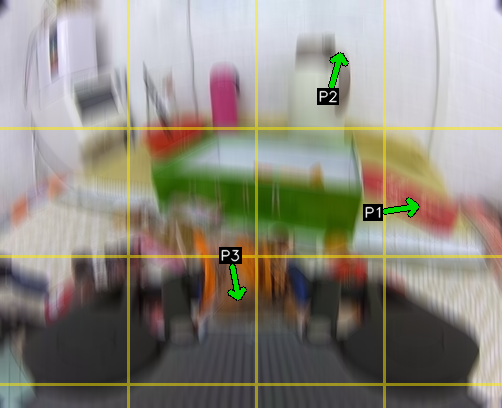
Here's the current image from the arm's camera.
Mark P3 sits 10 centimetres from the camera.
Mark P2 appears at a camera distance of 35 centimetres.
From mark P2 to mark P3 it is 44 centimetres.
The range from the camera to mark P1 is 31 centimetres.
